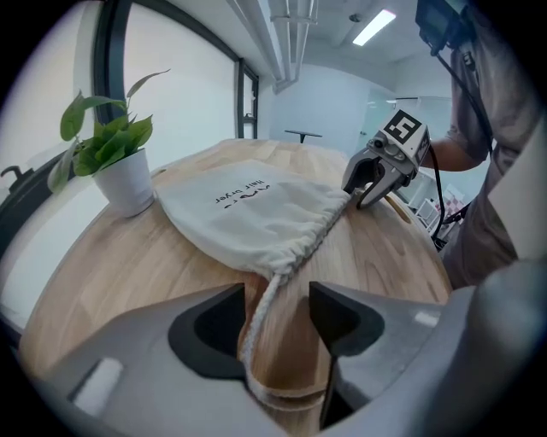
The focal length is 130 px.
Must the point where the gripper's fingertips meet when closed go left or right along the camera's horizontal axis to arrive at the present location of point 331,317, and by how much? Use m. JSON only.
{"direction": "right", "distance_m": 0.026}

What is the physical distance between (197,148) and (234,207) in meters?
1.175

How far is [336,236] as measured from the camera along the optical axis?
0.524ft

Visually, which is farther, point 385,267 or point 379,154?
point 379,154

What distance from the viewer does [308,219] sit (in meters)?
0.135

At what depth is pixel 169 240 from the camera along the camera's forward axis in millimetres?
136

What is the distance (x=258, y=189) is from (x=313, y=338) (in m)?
0.161

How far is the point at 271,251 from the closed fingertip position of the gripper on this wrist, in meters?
0.029

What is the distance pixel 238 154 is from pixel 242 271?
442 millimetres

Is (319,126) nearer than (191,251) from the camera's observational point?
No

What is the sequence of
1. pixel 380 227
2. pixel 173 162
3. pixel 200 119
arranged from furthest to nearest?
pixel 200 119
pixel 173 162
pixel 380 227

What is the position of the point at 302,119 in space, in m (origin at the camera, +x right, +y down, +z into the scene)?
(0.663, -2.311, 2.432)

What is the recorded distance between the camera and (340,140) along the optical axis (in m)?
2.541

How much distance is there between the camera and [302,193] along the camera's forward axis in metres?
0.156

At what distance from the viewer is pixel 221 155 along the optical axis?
0.420m

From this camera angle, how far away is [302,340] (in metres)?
0.076

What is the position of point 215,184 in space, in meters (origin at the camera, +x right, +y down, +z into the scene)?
(-0.079, -0.050, 0.164)

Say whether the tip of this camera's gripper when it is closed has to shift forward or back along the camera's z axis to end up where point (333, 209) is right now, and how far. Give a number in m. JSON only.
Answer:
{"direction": "forward", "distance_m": 0.041}

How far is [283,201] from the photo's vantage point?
149 mm

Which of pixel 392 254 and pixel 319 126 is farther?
pixel 319 126

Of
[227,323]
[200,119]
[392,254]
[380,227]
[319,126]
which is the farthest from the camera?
[319,126]

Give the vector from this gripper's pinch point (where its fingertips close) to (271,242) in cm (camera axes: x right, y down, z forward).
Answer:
(-1.0, -3.3, 0.8)

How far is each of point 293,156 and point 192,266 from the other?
0.473 m

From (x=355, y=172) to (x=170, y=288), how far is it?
0.337 m

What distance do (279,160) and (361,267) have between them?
37.6 cm

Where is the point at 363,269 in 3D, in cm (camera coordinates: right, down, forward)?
(10.4, 5.6, 12.6)

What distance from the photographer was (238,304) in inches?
2.91
